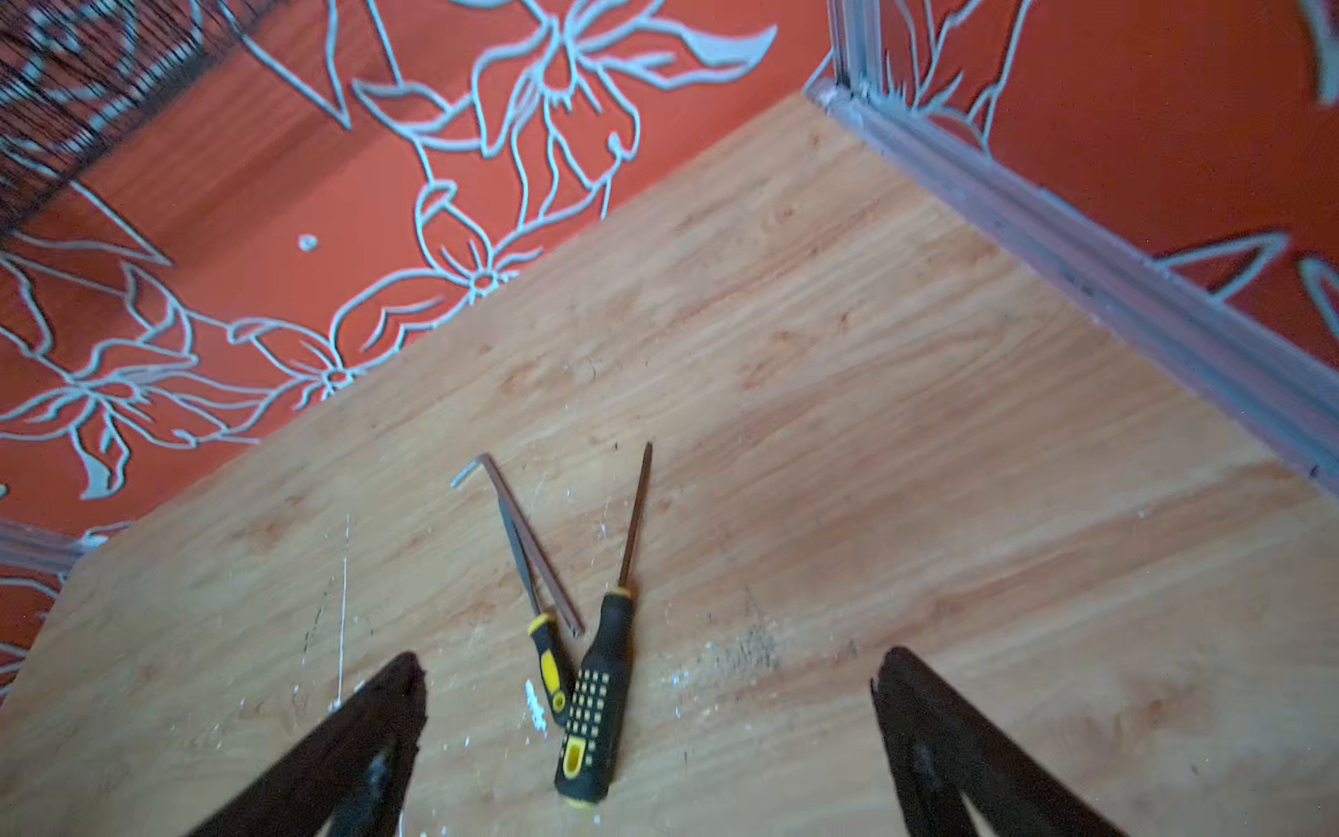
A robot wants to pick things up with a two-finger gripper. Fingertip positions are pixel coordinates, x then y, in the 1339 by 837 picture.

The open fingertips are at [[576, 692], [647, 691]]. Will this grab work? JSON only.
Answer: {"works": true}

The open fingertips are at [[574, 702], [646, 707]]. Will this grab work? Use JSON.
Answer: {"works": true}

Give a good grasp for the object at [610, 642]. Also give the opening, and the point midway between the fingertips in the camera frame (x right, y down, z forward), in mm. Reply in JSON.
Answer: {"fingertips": [[562, 665], [666, 730]], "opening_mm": 73, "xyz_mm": [-25, 150, 258]}

